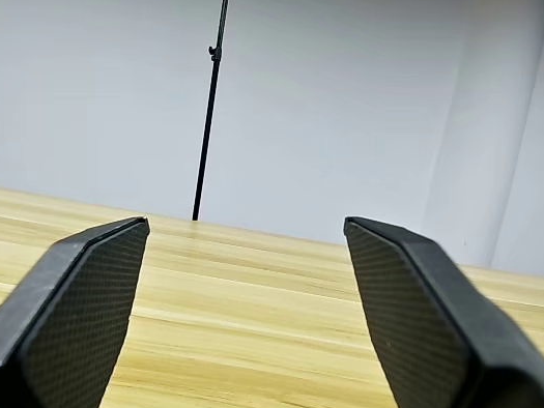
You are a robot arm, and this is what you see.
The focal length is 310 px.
Along the optical axis, point <335, 147> lies beyond point <282, 381> by one hundred thirty centimetres.
The camera is separated from the thin black stand at <212, 94> by eighty-eight centimetres.
From the viewpoint of this photo, point <162, 249> is fifty-four centimetres away.
Point <120, 37> has a depth from the camera of one hundred forty centimetres.
The camera sees point <89, 23> at a depth of one hundred thirty-eight centimetres.
The direct distance between point <120, 37> and the thin black stand at <212, 94> works out to eighty-six centimetres.
Point <145, 229> sits ten centimetres from the camera.
The camera sees point <0, 106> at a depth of one hundred thirty-nine centimetres.
